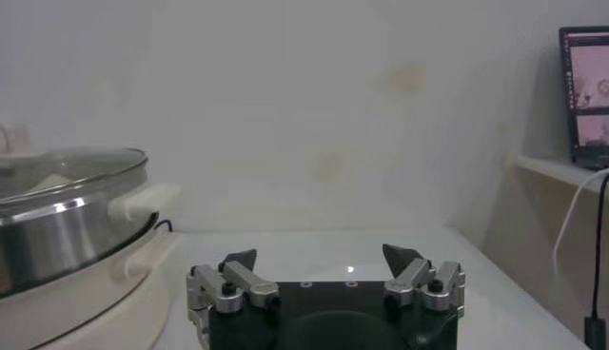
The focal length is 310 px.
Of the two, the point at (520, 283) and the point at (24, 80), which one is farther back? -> the point at (520, 283)
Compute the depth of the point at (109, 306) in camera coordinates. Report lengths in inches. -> 12.4 inches
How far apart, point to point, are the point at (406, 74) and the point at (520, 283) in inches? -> 23.0 inches
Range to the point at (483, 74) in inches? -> 24.6 inches
